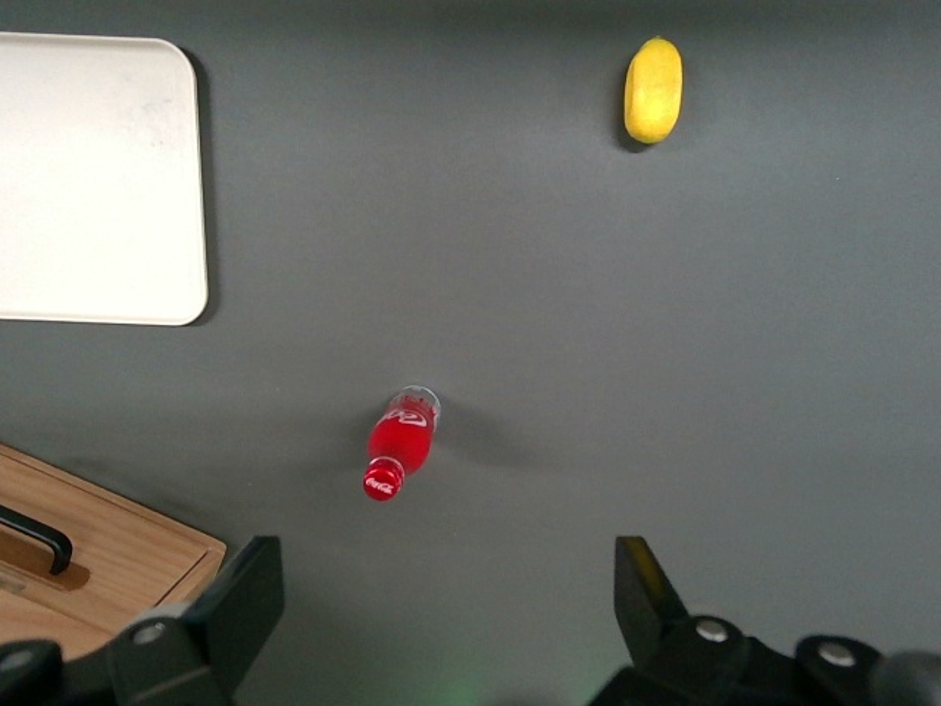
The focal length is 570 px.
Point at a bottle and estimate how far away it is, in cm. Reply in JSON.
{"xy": [400, 440], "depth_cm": 47.0}
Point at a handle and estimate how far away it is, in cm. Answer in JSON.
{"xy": [11, 518], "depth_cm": 50.5}
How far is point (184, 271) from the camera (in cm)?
57.6
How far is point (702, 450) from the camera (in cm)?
61.3
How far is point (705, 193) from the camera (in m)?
0.560
